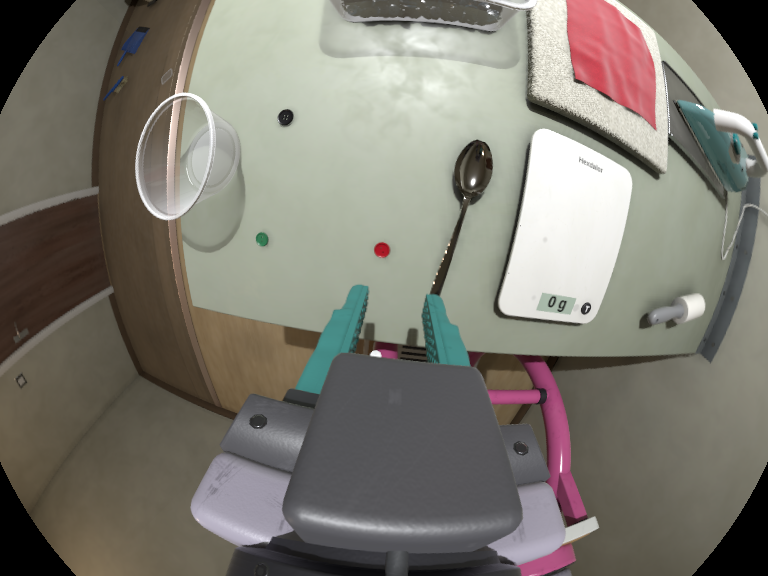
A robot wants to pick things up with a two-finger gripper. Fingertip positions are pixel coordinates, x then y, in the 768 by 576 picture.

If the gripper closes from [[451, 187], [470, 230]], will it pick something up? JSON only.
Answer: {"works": false, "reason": "slips"}

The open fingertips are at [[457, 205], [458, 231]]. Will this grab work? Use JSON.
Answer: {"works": false, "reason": "too_narrow"}

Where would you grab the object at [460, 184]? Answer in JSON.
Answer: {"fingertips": [[446, 211], [473, 217]]}

